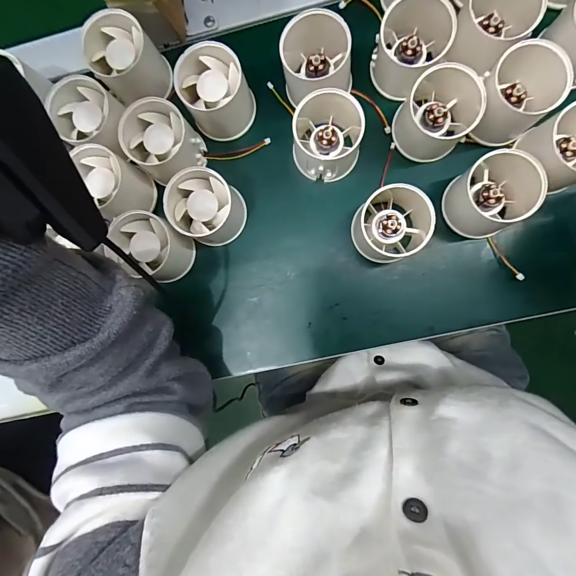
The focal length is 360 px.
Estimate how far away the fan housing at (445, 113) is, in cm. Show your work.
Opposite edges: (474, 71), (401, 154)
Real size ≈ 8.5 cm
Size in pixels = √((474 - 401)² + (154 - 71)²) = 111 px
Distance = focal length × real size / size in pixels = 360 × 8.5 / 111 = 27.6 cm
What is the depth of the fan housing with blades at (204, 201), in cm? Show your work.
Opposite edges: (163, 207), (246, 207)
Real size ≈ 6.8 cm
Size in pixels = 246 - 163 = 83 px
Distance = focal length × real size / size in pixels = 360 × 6.8 / 83 = 29.5 cm
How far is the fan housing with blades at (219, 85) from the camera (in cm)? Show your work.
Opposite edges: (193, 44), (234, 140)
Real size ≈ 8.4 cm
Size in pixels = √((234 - 193)² + (140 - 44)²) = 104 px
Distance = focal length × real size / size in pixels = 360 × 8.4 / 104 = 29.1 cm
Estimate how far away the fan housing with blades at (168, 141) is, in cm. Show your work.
Opposite edges: (140, 98), (196, 166)
Real size ≈ 7.2 cm
Size in pixels = √((196 - 140)² + (166 - 98)²) = 88 px
Distance = focal length × real size / size in pixels = 360 × 7.2 / 88 = 29.5 cm
